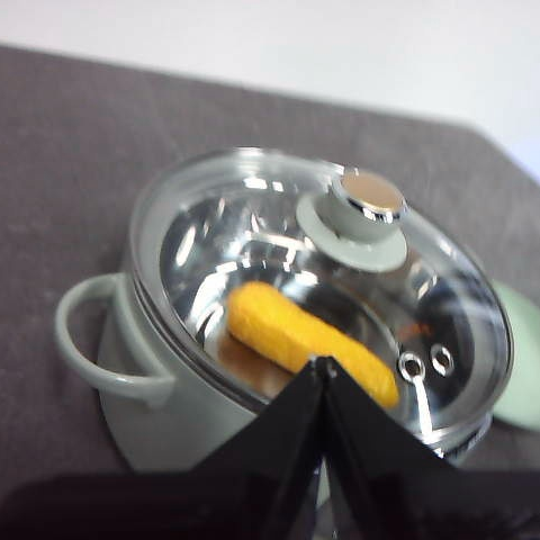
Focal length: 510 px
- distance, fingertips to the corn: 8 inches
